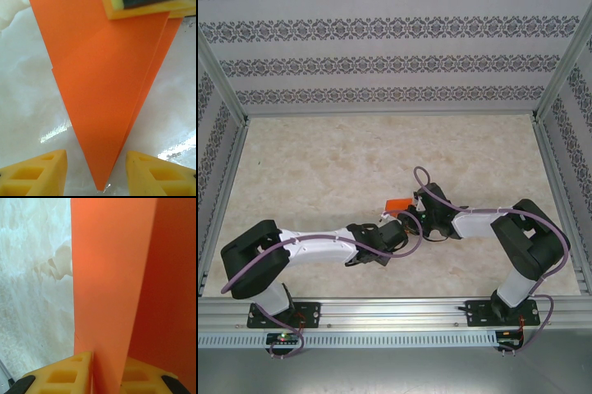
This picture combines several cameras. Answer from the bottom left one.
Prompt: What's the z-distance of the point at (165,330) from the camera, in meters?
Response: The camera is 0.079 meters from the point at (165,330).

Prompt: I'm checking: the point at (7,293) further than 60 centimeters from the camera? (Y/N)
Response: N

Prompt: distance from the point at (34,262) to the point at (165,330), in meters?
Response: My estimate is 0.148 meters.

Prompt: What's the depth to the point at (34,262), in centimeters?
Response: 17.3 centimeters or so.

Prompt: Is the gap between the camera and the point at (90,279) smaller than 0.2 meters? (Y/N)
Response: Y

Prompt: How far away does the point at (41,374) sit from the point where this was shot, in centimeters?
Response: It's about 6.4 centimeters away.

